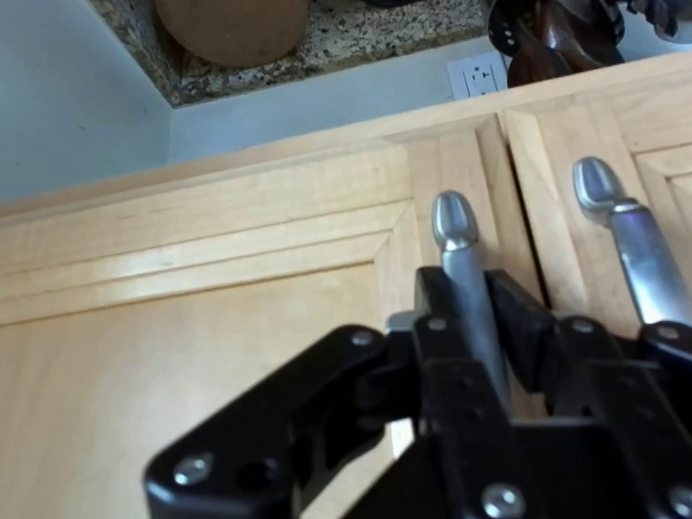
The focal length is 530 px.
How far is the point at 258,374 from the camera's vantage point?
197 mm

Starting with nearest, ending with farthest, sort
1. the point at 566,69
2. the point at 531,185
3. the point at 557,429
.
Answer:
the point at 557,429 → the point at 531,185 → the point at 566,69

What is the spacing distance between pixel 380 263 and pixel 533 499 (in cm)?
13.3

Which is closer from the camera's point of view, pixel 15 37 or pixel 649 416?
pixel 649 416

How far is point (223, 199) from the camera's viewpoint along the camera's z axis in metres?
0.22

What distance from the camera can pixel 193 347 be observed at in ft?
0.68

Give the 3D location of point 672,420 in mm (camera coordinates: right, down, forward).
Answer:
(54, 27, 85)

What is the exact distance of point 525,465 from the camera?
0.07m

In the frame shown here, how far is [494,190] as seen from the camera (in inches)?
7.77

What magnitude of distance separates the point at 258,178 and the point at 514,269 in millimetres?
111

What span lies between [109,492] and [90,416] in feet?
0.10

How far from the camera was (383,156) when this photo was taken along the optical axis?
214 millimetres

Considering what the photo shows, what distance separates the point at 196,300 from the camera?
21.5 cm

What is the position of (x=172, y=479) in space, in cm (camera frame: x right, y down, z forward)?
(-2.6, 3.3, 8.1)

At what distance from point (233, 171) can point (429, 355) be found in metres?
0.15

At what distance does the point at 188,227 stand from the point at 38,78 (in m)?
0.39

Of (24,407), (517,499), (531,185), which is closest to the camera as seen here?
(517,499)

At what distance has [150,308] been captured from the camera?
0.22 metres

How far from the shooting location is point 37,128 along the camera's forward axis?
49.8cm

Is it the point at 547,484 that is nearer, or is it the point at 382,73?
the point at 547,484

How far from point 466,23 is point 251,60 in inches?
11.12

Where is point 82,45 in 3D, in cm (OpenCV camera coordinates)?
(-28.0, -22.8, 58.1)

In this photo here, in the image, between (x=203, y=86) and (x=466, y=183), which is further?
(x=203, y=86)
